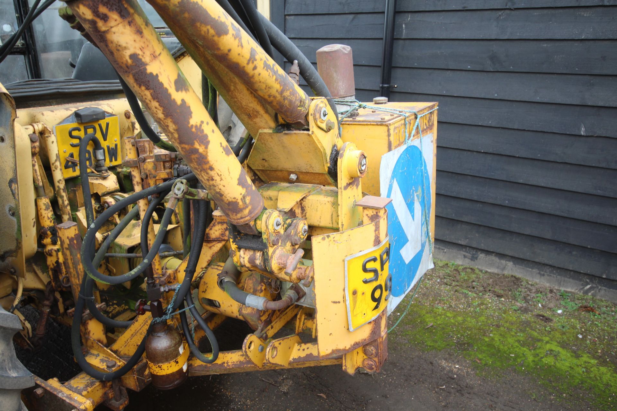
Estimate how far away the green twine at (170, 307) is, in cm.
188.7
